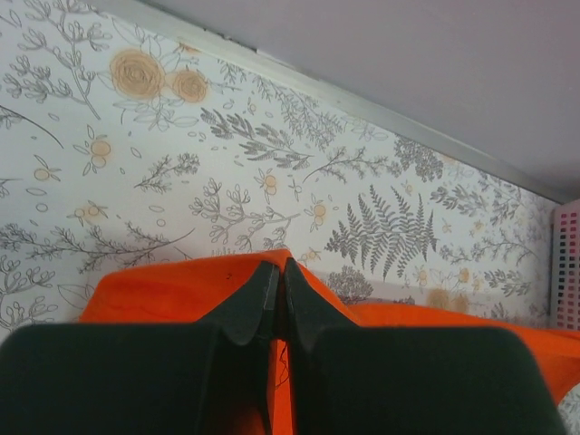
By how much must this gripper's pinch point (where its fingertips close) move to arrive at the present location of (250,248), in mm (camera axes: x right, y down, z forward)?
(-27, 6, 159)

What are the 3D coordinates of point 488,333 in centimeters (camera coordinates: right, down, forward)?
(1.9, 1.1, 3.3)

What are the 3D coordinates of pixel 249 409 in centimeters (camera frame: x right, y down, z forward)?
(-0.6, 3.2, 5.9)

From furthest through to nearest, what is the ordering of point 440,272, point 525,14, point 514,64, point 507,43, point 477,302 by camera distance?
point 477,302, point 440,272, point 514,64, point 507,43, point 525,14

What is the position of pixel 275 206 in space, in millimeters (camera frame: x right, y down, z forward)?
(-6, -13, 322)

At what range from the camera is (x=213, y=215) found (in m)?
0.29

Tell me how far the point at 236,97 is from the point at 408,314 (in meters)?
0.28

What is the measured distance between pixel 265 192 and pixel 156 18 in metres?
0.17

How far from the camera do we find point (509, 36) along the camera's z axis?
27.0 centimetres

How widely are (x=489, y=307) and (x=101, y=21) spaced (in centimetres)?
51.9

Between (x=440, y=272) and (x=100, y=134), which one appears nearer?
(x=100, y=134)

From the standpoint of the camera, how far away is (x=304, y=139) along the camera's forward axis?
0.34m

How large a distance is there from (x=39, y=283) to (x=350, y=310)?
26.0 centimetres

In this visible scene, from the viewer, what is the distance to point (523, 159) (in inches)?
18.87

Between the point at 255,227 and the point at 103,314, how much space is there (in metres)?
0.13

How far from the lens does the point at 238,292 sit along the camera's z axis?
101mm

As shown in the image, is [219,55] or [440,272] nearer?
[219,55]

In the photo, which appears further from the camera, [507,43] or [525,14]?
[507,43]

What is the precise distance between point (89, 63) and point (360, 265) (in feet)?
0.96

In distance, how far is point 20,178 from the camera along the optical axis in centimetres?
23.6

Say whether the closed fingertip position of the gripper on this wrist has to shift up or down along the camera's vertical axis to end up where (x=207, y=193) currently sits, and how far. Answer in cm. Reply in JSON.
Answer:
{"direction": "up", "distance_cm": 4.1}

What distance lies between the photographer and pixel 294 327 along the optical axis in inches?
2.98

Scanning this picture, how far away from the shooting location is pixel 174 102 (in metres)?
0.29

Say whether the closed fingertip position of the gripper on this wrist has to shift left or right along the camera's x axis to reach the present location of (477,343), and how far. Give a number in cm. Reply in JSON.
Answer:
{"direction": "right", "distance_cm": 1.9}

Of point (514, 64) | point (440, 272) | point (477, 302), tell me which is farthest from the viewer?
point (477, 302)

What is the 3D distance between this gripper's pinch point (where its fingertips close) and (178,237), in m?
0.15

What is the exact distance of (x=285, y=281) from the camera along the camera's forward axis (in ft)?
0.37
